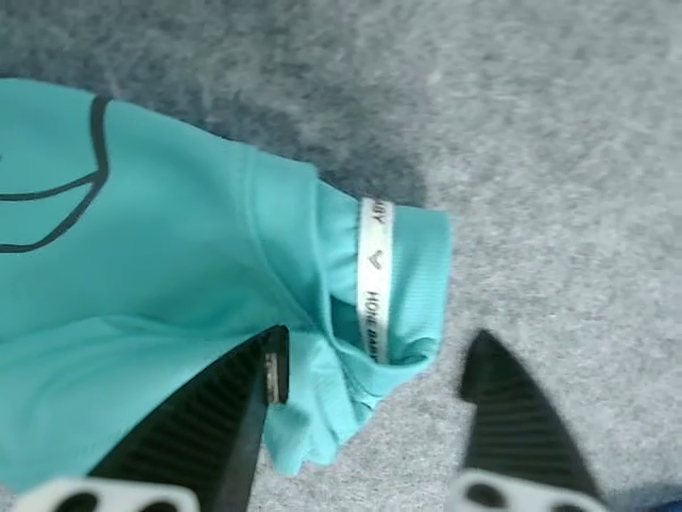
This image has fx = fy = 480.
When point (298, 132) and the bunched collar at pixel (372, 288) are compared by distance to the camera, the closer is the bunched collar at pixel (372, 288).
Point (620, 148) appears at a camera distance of 16 cm.
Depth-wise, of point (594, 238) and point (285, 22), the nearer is point (285, 22).
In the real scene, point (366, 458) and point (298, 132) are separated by 15 cm, point to point.
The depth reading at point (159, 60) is 15 cm.
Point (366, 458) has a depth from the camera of 22 cm.
